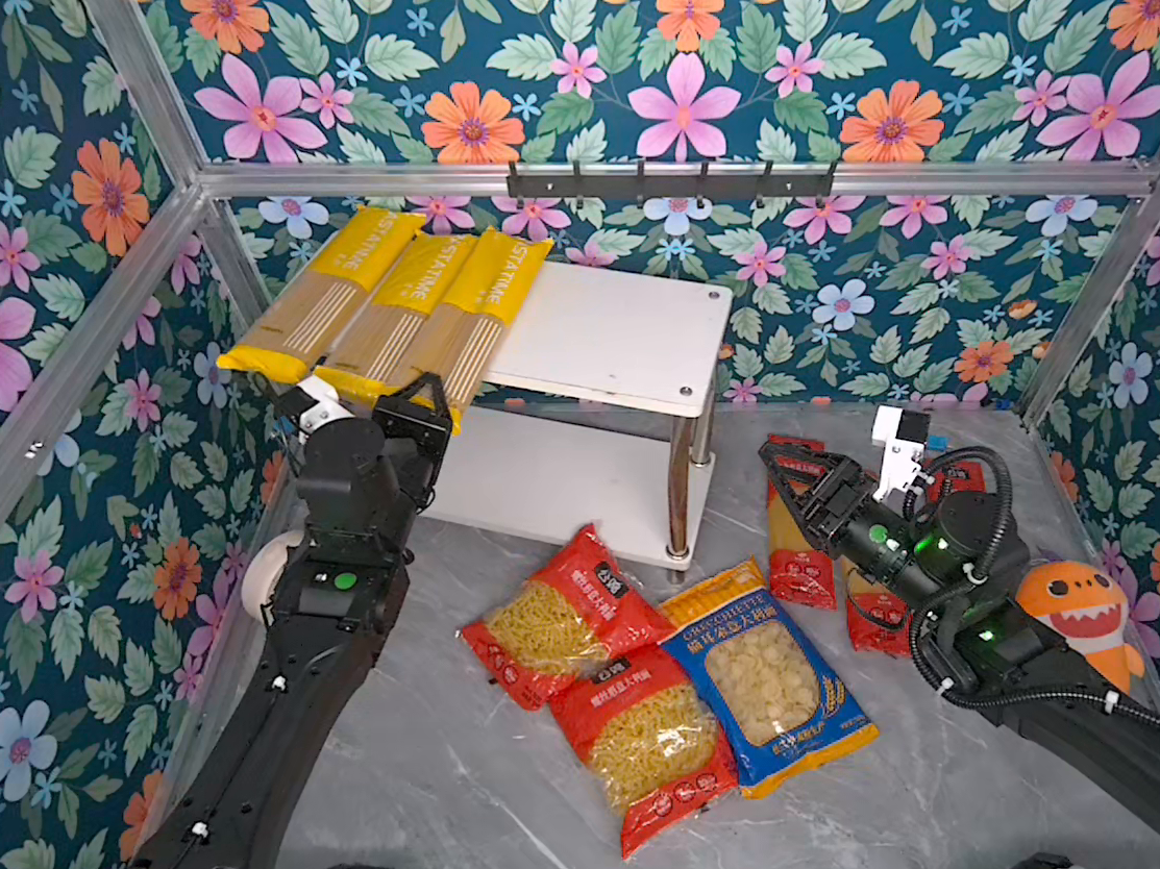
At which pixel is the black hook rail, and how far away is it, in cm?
(817, 185), 93.7 cm
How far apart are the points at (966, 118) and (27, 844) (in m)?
1.256
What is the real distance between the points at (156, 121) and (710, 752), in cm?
95.5
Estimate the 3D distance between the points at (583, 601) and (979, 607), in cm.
49.2
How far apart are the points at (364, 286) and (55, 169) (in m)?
0.300
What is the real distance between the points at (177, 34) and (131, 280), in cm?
27.7
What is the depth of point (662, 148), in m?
0.936
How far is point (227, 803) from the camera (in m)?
0.436
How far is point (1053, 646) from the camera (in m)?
0.575
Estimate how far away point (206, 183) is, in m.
0.947
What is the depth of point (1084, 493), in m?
1.141
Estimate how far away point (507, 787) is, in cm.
87.1
